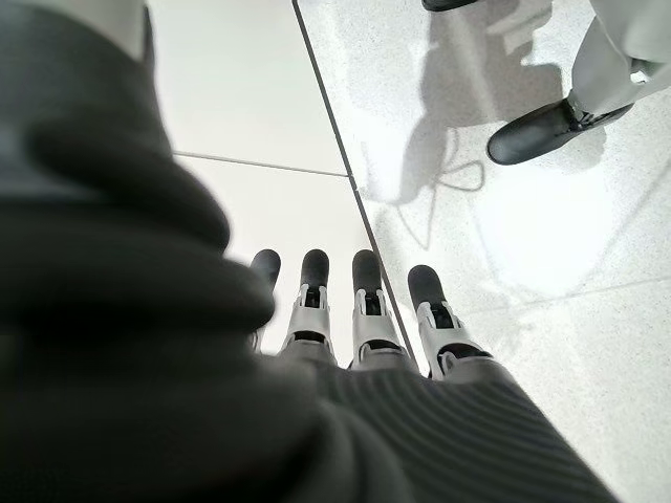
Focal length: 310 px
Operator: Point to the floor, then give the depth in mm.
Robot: (503, 241), 524 millimetres
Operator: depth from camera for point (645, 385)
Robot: 459 millimetres from the camera.
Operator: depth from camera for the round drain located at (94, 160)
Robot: I don't see a round drain.
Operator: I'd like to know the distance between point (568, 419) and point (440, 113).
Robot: Looks like 557 millimetres.
